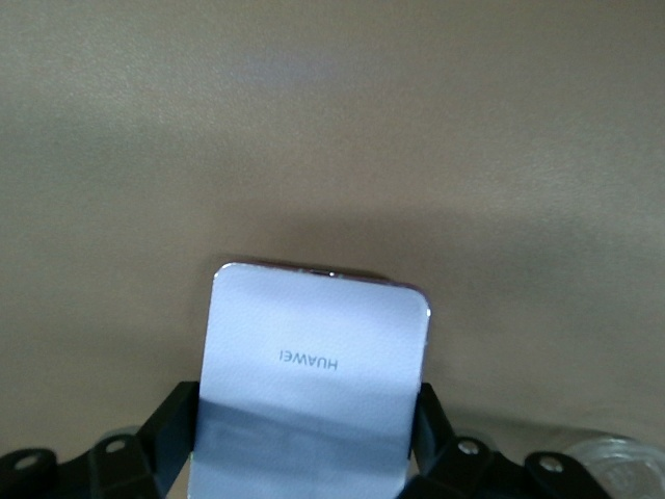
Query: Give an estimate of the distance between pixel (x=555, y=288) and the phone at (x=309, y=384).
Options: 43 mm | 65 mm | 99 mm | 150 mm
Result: 99 mm
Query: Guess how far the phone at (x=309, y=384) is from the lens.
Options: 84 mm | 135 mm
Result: 135 mm
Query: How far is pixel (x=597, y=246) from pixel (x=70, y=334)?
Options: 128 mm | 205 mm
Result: 205 mm
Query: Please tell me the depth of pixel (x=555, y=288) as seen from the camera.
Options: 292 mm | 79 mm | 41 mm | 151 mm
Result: 151 mm
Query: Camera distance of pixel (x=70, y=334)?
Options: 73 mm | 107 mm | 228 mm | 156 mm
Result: 156 mm
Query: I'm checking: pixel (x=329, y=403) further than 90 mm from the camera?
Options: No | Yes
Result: Yes
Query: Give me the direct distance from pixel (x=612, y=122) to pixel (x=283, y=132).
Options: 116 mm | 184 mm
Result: 116 mm
